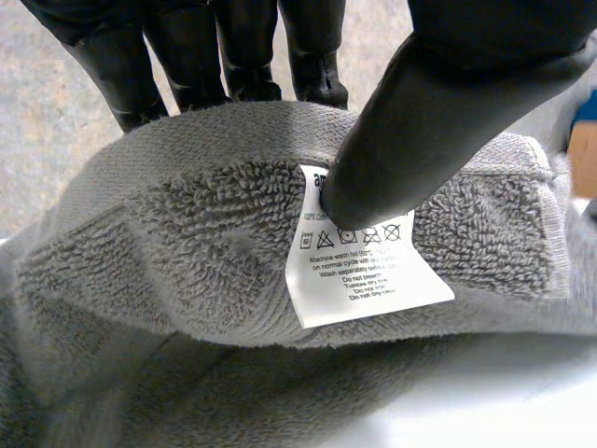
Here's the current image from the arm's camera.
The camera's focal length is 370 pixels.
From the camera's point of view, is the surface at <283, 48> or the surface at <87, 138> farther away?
The surface at <283, 48>.
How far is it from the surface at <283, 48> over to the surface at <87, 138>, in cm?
35.7 centimeters.
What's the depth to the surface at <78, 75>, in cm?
50.5 centimeters.
